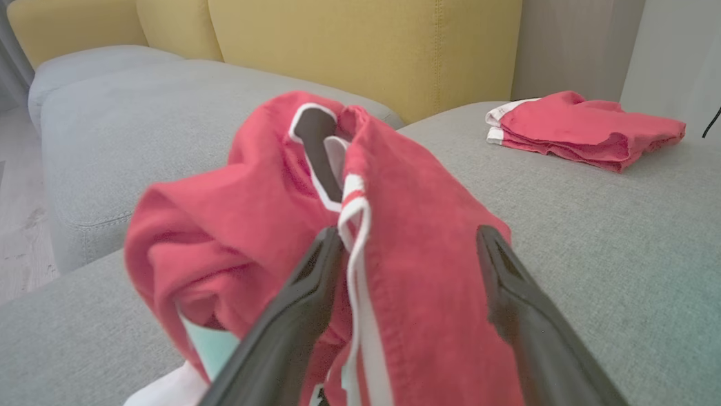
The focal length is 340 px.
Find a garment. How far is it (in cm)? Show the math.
Location: (564, 126)
Edge pixels: (494, 108), (660, 147)
Span in pixels = √((660 - 494)² + (147 - 108)²) = 171 px
True span ≈ 17.9 cm
Distance from the camera = focal length × true span / span in pixels = 340 × 17.9 / 171 = 35.6 cm
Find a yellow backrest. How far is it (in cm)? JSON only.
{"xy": [387, 23], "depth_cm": 64.6}
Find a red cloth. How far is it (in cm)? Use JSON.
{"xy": [228, 224], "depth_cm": 8.8}
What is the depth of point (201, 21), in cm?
129.3
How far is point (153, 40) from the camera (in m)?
1.86
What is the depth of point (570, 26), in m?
0.72
